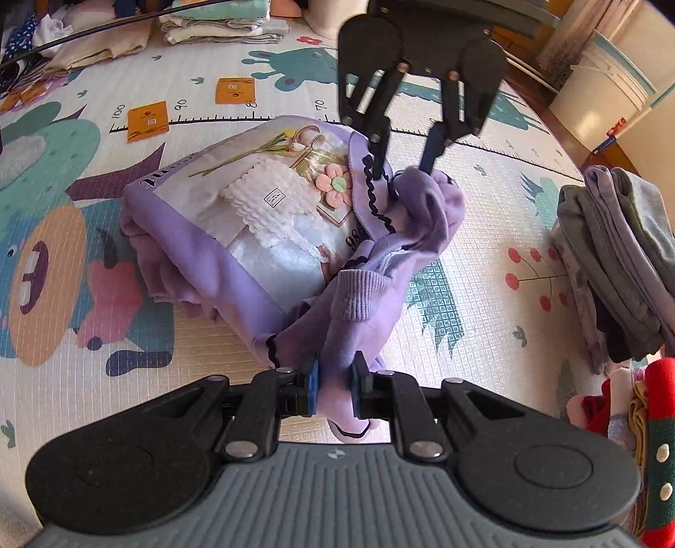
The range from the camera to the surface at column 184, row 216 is 18.9 cm.
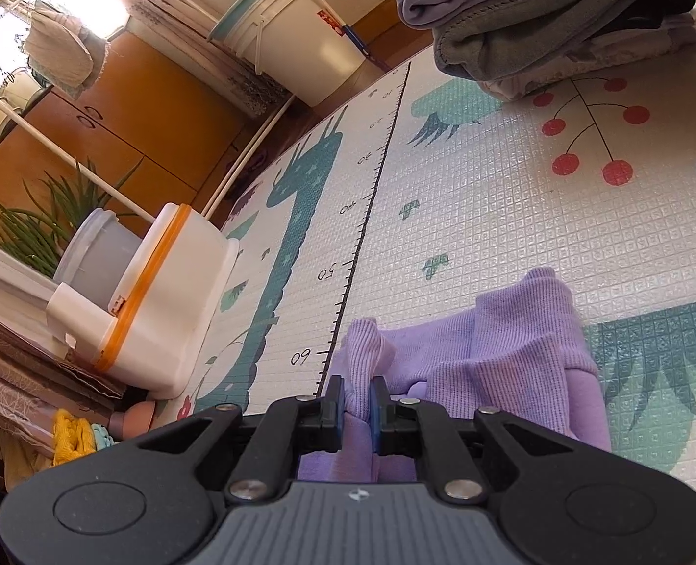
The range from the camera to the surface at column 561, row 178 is 21.7 cm.
